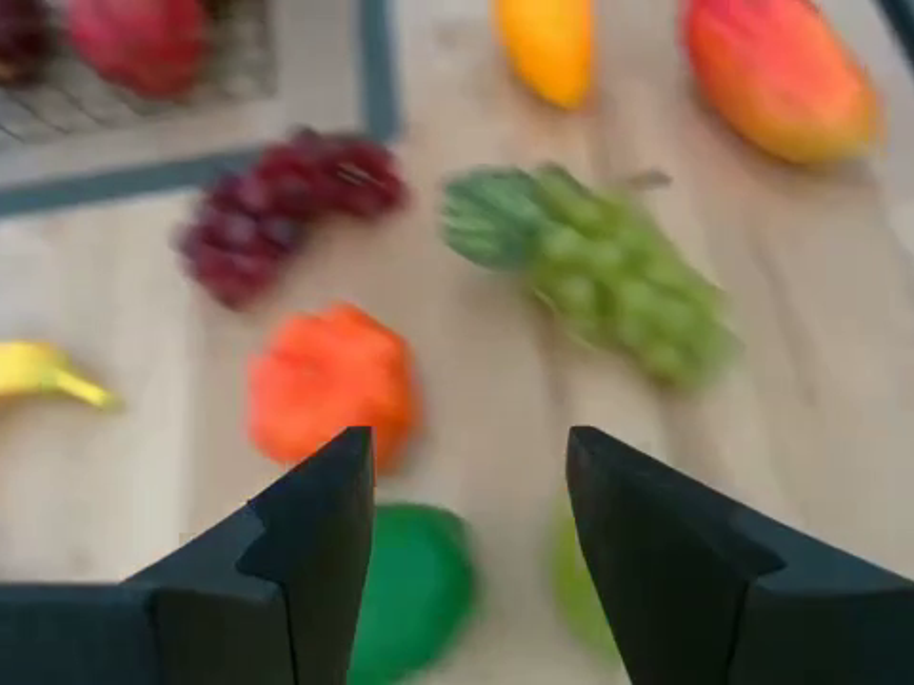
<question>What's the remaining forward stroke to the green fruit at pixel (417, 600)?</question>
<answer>Roughly 8.0 cm ahead of the tips.</answer>
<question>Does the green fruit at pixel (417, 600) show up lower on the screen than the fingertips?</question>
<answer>Yes.</answer>
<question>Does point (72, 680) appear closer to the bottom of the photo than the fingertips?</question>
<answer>Yes.</answer>
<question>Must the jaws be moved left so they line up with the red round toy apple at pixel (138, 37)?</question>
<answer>yes</answer>
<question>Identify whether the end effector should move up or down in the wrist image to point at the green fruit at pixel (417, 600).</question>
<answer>It has to go down to point at the green fruit at pixel (417, 600).</answer>
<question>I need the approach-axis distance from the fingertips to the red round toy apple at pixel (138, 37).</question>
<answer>It's 30.3 cm.</answer>
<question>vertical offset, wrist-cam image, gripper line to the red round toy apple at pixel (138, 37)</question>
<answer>Moving 10.5 cm up aligns it.</answer>
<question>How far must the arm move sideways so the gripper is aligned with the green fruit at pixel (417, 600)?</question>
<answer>Close to 0.8 cm left.</answer>
